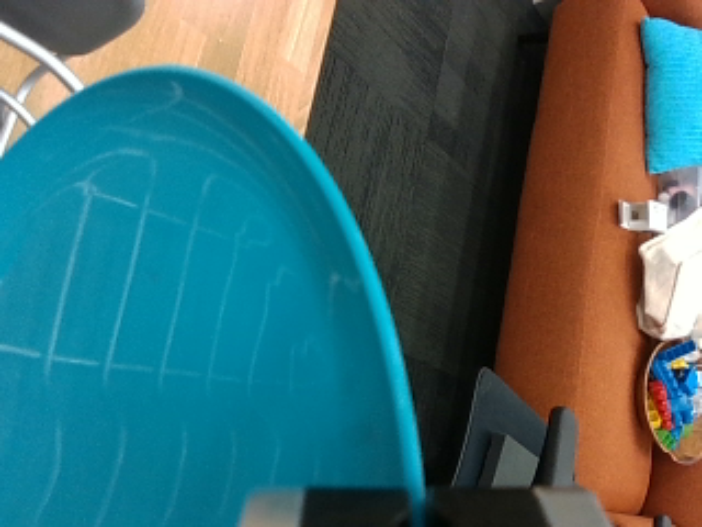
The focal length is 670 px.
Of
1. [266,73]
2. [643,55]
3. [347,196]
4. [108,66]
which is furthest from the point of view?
[643,55]

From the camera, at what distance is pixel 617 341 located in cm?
175.3

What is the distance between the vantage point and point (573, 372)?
1616mm

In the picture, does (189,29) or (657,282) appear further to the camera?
(657,282)

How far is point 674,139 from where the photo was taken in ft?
6.275

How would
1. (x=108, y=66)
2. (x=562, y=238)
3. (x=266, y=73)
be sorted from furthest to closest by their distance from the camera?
(x=562, y=238) → (x=266, y=73) → (x=108, y=66)

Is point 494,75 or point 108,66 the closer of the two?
point 108,66

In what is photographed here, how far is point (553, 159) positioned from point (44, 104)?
172.9cm

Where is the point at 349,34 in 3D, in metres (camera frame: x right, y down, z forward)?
(-0.031, -0.554, 1.636)

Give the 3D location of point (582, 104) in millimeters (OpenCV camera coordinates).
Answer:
(620, -445, 1903)

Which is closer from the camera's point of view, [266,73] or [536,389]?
[266,73]

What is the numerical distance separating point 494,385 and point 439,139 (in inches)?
35.57

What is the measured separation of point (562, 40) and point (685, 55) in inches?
13.65

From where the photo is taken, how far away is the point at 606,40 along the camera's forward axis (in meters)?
1.936

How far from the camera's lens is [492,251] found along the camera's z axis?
83.79 inches

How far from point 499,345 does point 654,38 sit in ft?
3.318

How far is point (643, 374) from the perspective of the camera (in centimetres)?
183.2

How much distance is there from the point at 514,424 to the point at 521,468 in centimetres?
9.3

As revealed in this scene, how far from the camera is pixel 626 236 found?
5.995 ft

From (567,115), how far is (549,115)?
0.056 meters

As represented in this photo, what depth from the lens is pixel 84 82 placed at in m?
0.345

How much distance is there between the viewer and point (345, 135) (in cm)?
161.2

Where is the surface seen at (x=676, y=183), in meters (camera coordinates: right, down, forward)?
(0.930, -0.234, 2.002)
